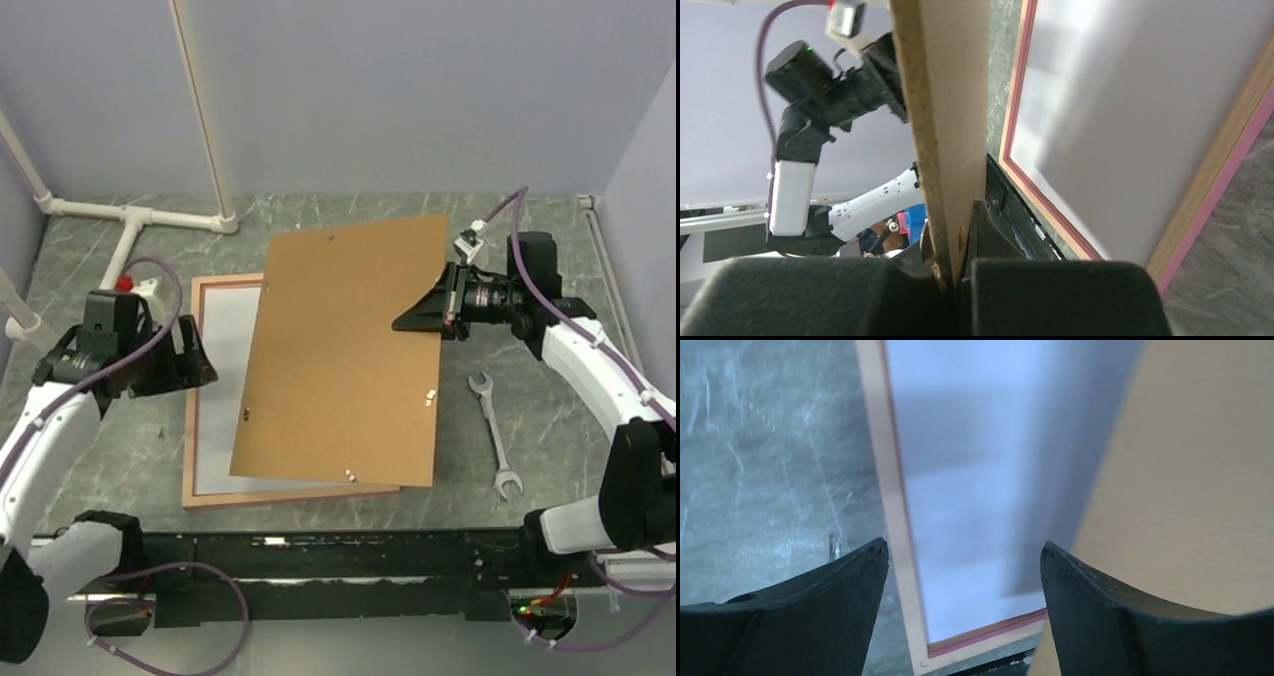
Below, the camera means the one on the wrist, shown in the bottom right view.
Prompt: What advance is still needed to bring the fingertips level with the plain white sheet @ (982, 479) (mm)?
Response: Approximately 110 mm

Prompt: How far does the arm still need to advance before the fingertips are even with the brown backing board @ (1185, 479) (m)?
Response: Approximately 0.031 m

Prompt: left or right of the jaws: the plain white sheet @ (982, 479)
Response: Right

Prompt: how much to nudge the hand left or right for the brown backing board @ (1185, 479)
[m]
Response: 0.115 m right

